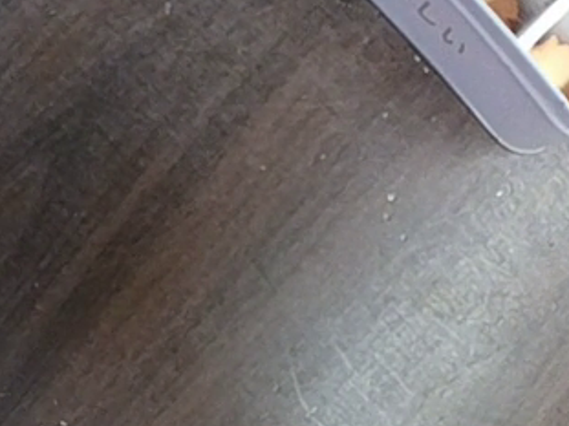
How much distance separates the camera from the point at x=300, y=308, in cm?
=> Close to 23.4 cm.
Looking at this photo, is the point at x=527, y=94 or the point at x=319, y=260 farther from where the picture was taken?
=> The point at x=319, y=260 sits farther back.
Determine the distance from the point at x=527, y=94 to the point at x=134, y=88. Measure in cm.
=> That's roughly 14.3 cm.
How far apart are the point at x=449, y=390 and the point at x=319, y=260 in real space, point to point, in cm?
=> Around 7.8 cm, point to point.
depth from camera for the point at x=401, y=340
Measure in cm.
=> Estimated at 23.9 cm.
